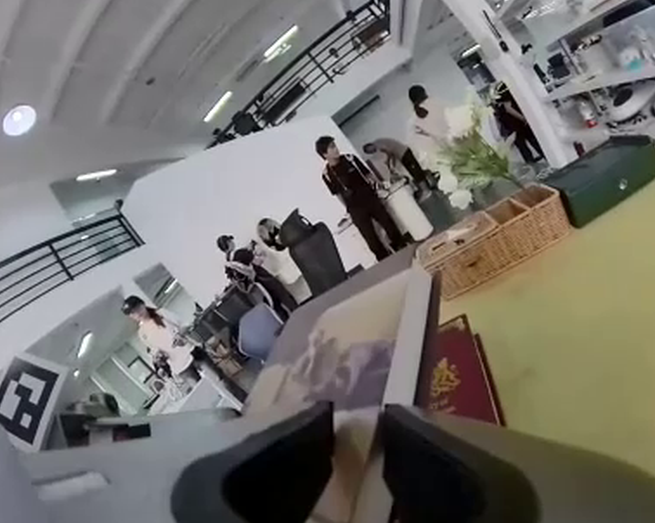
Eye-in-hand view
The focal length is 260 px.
Input: Let me know whether the spot at pixel (217, 106) is farther from the camera than 10 ft.
Output: Yes.
Input: From the camera, how far is the spot at pixel (465, 66)? [feet] Reply in plain English.
Output: It's roughly 15.2 ft from the lens.
Input: Taking the spot at pixel (246, 153) as the reference, how far behind it is the spot at pixel (293, 35) in depth? [feet] Reply in plain English.
Output: The gap is 8.6 ft.
Input: Could you tell me how far apart the spot at pixel (506, 348) and the spot at pixel (465, 66) really are? [feet] Reply in plain English.
Output: ~22.4 ft
Input: How far apart are the spot at pixel (510, 407) and the spot at pixel (217, 106) in real space, point to point? [feet] Reply in plain English.
Output: 29.8 ft
Input: From the camera's point of view, is the spot at pixel (510, 407) or the spot at pixel (506, 348) farther away? Reply in plain English.
Output: That's the spot at pixel (506, 348).
